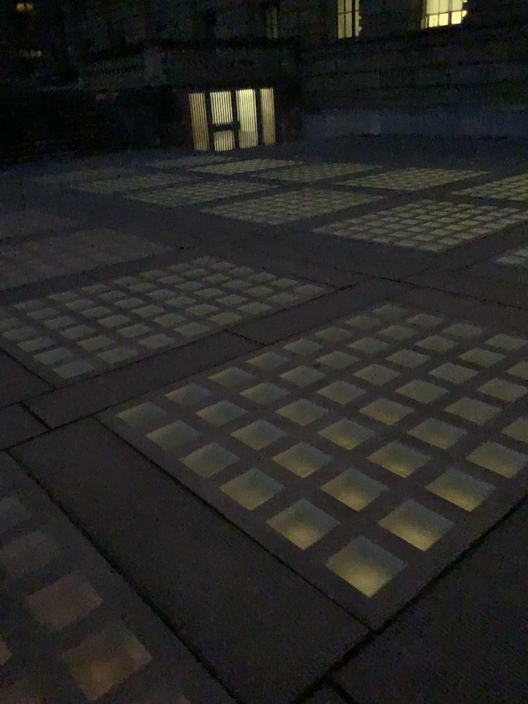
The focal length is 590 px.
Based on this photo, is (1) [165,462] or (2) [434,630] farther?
(1) [165,462]

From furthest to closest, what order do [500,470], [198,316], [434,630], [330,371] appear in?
[198,316]
[330,371]
[500,470]
[434,630]

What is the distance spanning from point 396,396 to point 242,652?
152cm

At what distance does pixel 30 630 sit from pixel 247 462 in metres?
0.97

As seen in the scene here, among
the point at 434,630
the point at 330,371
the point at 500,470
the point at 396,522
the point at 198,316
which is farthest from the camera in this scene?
the point at 198,316

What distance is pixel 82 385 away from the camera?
305 cm

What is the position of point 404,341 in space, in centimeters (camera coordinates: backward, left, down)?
(-336, -81, -2)

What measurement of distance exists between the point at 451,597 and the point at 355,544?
33 cm

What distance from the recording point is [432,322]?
361 centimetres

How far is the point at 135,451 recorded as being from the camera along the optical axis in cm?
244

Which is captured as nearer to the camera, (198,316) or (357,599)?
(357,599)

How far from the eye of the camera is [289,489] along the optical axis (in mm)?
2162

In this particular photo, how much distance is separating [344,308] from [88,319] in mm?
1730

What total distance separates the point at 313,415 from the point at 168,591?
3.69ft

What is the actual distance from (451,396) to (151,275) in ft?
9.41

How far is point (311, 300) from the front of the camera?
411 centimetres

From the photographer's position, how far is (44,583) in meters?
1.80

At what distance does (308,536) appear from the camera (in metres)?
1.93

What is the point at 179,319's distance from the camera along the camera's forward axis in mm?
3893

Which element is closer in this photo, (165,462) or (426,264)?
(165,462)

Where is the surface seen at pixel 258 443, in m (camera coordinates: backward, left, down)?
(-2.46, 0.02, 0.41)

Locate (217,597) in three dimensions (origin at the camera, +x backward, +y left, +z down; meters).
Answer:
(-1.70, 0.13, 0.73)

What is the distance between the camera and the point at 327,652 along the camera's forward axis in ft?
4.97
